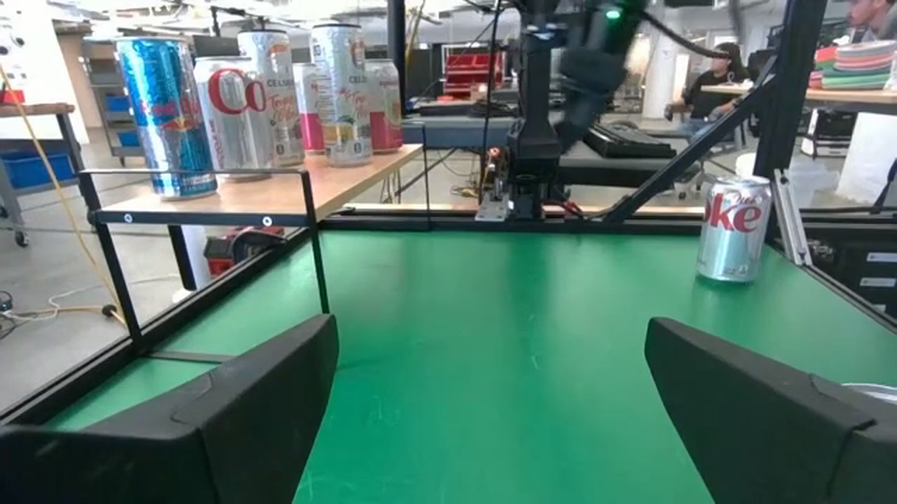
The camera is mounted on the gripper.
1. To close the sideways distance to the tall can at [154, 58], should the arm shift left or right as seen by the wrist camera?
Left.
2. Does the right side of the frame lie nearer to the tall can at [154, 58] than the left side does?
No.
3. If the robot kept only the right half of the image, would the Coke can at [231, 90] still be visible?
No.
